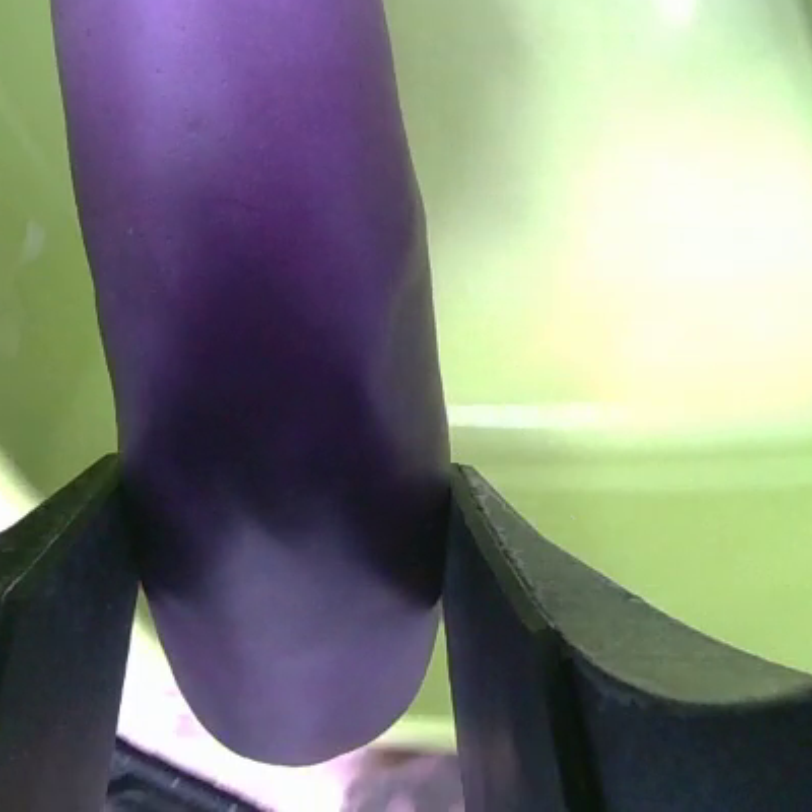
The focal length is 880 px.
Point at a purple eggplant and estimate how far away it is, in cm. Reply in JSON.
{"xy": [240, 157], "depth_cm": 9.9}
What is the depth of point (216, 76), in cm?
9.5
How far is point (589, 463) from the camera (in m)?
0.227
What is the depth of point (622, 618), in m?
0.081
